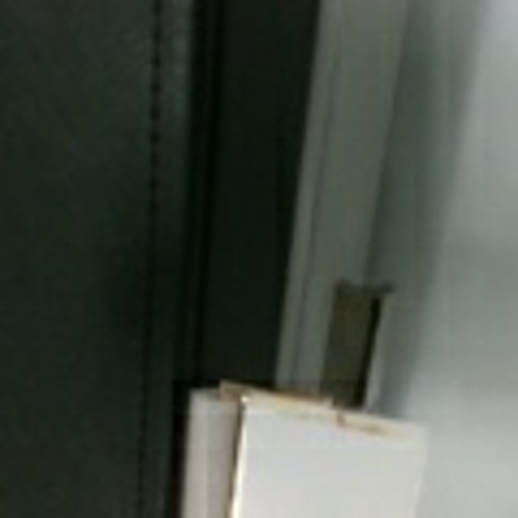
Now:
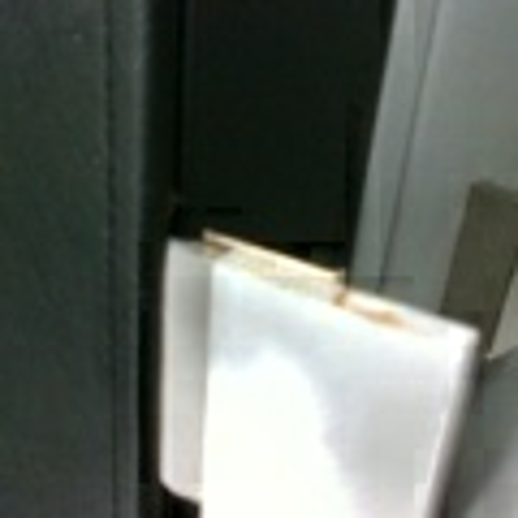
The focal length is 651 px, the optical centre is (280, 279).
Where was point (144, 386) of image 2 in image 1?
[168, 504]
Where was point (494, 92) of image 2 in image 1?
[346, 220]
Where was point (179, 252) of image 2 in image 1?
[200, 400]
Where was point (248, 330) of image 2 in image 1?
[274, 451]
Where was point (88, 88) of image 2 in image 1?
[124, 296]
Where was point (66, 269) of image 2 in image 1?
[87, 425]
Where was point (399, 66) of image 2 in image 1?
[301, 226]
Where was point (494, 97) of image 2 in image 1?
[346, 223]
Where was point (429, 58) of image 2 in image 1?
[315, 214]
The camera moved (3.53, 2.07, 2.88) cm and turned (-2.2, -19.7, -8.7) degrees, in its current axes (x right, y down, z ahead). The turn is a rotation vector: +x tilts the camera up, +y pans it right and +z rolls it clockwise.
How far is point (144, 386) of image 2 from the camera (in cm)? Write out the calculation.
Same point in image 1: (168, 504)
Lens distortion: small
Corrected for the turn = (168, 504) rotated by (2.2, 19.7, 8.7) degrees = (363, 472)
Shift in x = 363 - 144 = 219 px
Pixels from centre = 363 - 280 = 83 px
Depth = (focal length · move right - pixels from centre · move ahead) / shift = (651 · 3.53 - 83 · 2.88) / 219 = (2298.03 - 239.04) / 219 = 2058.99 / 219 = 9.4 cm
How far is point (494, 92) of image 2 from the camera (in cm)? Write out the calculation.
Same point in image 1: (346, 220)
Lens distortion: small
Corrected for the turn = (346, 220) rotated by (2.2, 19.7, 8.7) degrees = (602, 217)
Shift in y = 217 - 92 = 125 px
Pixels from centre = 217 - 279 = -62 px
Depth = (focal length · move down - pixels from centre · move ahead) / shift = (651 · 2.07 - (-62) · 2.88) / 125 = (1347.57 - (-178.56)) / 125 = 1526.13 / 125 = 12.2 cm
